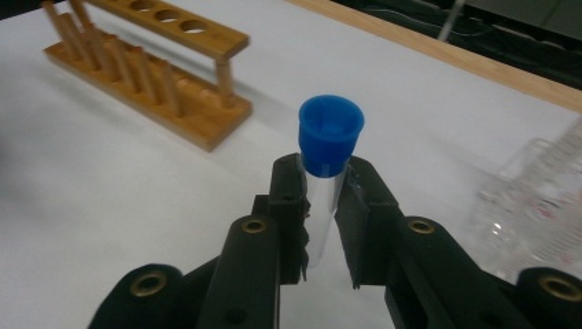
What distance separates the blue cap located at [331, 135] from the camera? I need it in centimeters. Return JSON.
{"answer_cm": 6.6}
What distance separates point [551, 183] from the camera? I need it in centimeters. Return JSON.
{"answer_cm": 19.4}
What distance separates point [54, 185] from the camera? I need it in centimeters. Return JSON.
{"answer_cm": 24.2}
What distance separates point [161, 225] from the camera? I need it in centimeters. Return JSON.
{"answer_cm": 22.7}
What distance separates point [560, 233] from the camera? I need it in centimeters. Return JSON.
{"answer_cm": 16.8}
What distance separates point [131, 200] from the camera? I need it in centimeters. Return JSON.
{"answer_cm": 23.8}
